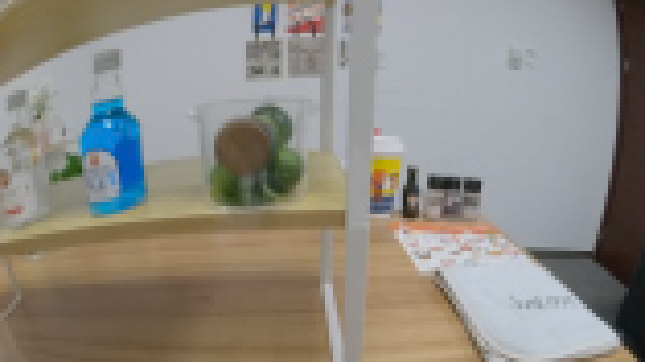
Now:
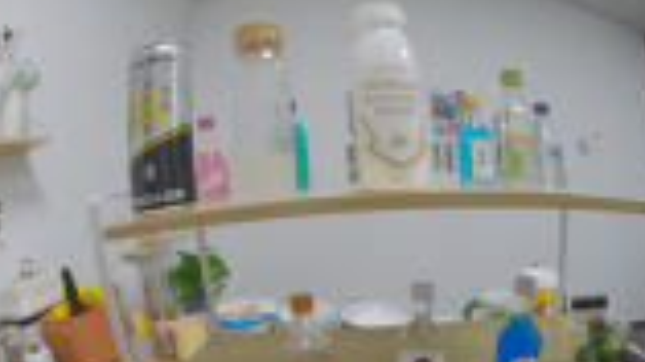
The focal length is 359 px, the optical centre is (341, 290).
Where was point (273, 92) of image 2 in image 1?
out of view
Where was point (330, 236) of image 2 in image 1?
hidden
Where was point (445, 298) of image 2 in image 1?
hidden
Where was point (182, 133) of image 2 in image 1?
out of view
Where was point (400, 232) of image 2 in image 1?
hidden
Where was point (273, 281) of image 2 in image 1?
hidden
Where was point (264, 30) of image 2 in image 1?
out of view
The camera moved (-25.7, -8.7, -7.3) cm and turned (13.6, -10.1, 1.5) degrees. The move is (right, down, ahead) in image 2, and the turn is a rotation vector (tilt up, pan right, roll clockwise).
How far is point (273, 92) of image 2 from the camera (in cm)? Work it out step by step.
Same point in image 1: out of view, so can't triangulate
Estimated depth ≈ 22.1 cm
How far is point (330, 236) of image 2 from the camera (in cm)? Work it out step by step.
Same point in image 1: hidden, so can't triangulate
Estimated depth ≈ 206.0 cm
